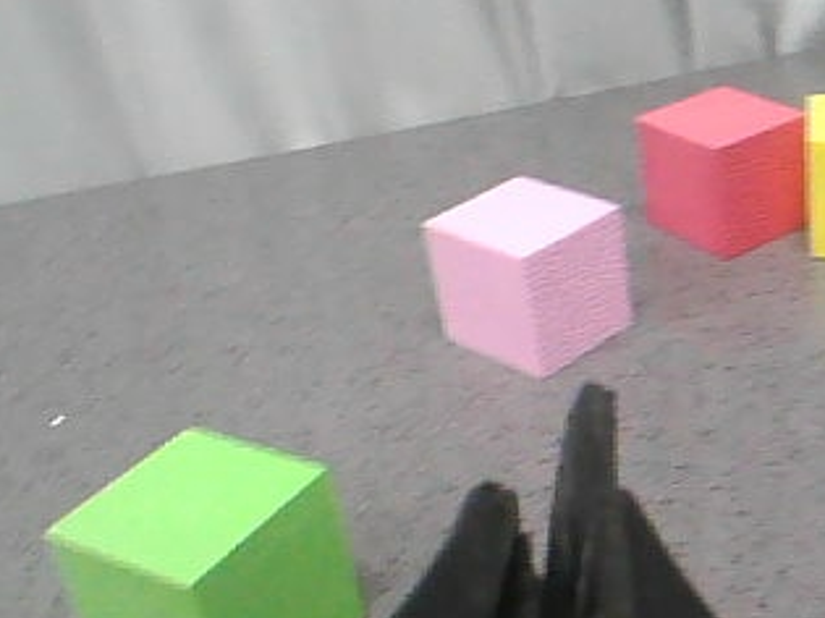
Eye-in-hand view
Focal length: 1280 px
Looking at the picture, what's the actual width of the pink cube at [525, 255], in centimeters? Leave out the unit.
8.4
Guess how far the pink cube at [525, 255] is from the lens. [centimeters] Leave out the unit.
52.3
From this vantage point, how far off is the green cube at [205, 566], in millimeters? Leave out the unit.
364
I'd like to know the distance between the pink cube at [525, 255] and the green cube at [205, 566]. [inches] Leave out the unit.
8.0
